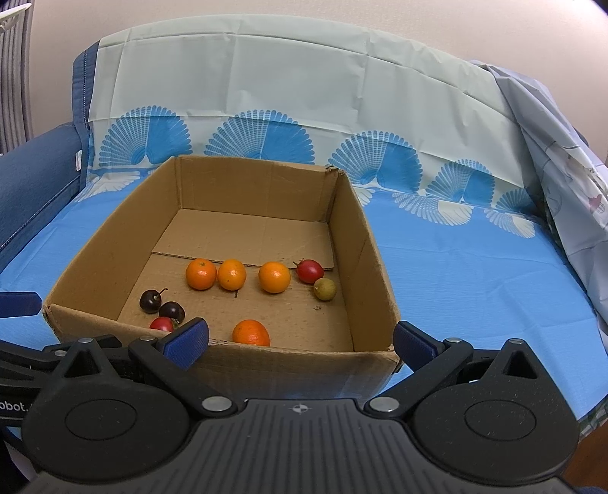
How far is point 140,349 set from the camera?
0.264 feet

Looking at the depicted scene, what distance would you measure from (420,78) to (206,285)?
0.709 meters

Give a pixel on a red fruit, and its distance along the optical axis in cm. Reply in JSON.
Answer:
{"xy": [310, 271], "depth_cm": 35.8}

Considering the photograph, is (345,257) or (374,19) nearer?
(345,257)

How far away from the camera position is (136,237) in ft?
1.068

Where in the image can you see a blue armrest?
(30, 179)

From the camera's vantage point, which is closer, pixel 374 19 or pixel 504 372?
pixel 504 372

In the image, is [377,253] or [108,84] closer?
[377,253]

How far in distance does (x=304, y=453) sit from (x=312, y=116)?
2.266ft

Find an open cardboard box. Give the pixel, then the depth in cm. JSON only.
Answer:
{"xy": [342, 243], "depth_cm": 38.7}

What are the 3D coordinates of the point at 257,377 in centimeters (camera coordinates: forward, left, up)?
(16.6, 2.7, -7.6)

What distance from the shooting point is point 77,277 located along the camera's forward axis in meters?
0.202

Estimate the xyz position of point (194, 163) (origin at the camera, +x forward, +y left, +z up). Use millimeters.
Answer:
(427, 175, 153)

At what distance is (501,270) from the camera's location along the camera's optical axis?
1.594 feet

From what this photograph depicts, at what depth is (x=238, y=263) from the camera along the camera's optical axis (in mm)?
348

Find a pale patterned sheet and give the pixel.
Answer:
(551, 152)

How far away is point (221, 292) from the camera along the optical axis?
0.342 m

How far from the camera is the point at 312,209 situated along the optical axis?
1.569 ft

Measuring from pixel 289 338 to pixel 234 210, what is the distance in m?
0.269

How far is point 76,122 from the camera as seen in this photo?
520 mm

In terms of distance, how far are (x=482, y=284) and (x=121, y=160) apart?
0.871 m

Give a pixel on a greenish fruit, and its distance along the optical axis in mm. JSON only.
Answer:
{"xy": [325, 289], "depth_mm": 337}
